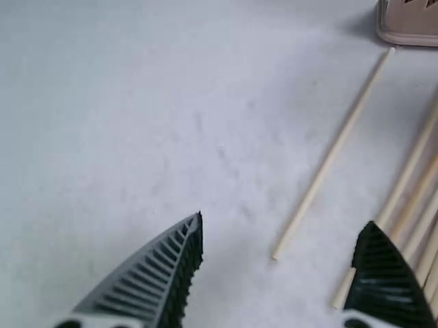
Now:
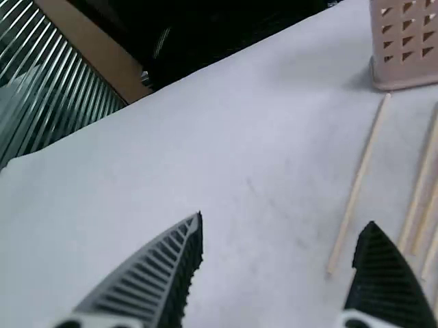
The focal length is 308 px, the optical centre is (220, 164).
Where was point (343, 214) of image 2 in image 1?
[309, 187]
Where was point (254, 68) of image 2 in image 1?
out of view
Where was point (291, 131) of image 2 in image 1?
[265, 70]
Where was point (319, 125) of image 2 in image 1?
[300, 69]
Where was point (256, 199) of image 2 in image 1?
[204, 147]
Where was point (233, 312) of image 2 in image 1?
hidden
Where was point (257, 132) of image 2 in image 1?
[221, 63]
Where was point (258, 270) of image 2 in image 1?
hidden
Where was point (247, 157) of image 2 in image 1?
[202, 92]
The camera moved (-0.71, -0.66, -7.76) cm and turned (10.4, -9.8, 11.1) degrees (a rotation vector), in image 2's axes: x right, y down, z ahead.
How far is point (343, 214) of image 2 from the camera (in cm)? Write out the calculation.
Match in image 1: (309, 187)
Lens distortion: small
Corrected for the turn = (309, 187) rotated by (-10.4, 9.8, -11.1) degrees = (382, 223)
Parallax in x = 382 - 343 = 39 px
Pixels from centre = 382 - 220 = 162 px
Depth = (focal length * move right - pixels from centre * move ahead) / parallax = (308 * (-0.71) - 162 * (-7.76)) / 39 = (-218.68 - (-1257.12)) / 39 = 1038.44 / 39 = 26.6 cm
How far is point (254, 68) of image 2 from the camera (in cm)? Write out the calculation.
Match in image 1: out of view, so can't triangulate
Estimated depth ~ 46.9 cm
